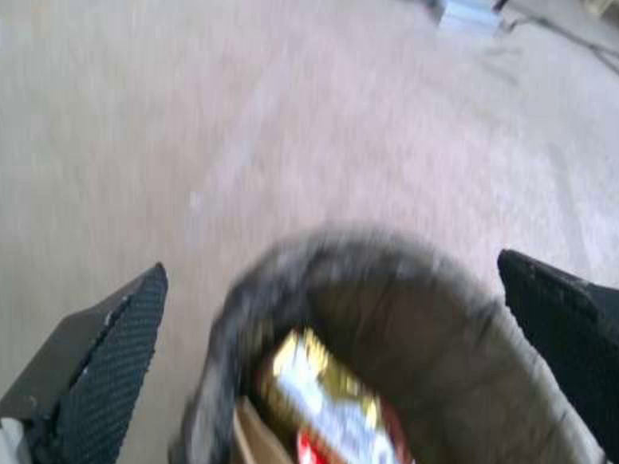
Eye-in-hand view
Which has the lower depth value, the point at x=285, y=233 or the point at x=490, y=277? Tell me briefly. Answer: Looks like the point at x=285, y=233.
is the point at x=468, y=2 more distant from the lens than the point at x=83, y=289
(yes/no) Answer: yes
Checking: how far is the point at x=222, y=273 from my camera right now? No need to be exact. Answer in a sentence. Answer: I'd say 40 cm.
